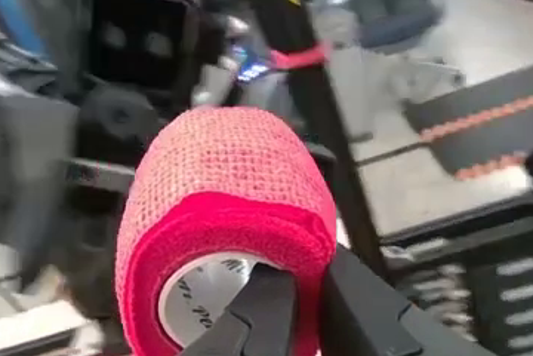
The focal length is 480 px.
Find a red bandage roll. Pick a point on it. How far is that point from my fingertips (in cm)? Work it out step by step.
Where the fingertips would meet: at (301, 275), depth: about 11.0 cm
Red bandage roll: at (231, 206), depth: about 9.4 cm
Ahead = object depth - fingertip depth = 9.4 - 11.0 = -1.6 cm
Right of the fingertips: about -1.5 cm
Down from the fingertips: about -1.6 cm
Total distance = sqrt(ahead^2 + right^2 + down^2) = sqrt((-1.6)^2 + (-1.5)^2 + (-1.6)^2) = 2.7 cm
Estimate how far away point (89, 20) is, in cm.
19.6
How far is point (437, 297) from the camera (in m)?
0.633
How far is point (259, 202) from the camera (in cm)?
9.5
